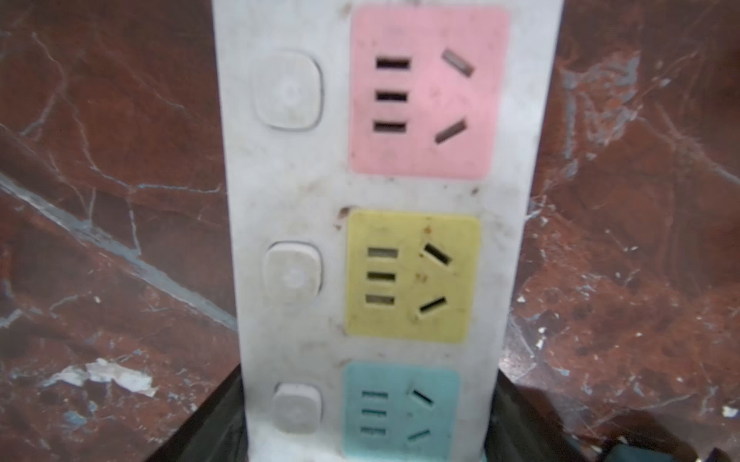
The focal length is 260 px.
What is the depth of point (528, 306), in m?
0.102
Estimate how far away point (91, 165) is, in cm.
9.8
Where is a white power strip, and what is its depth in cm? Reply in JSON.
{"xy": [384, 104], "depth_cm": 6.0}
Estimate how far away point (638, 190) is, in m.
0.091
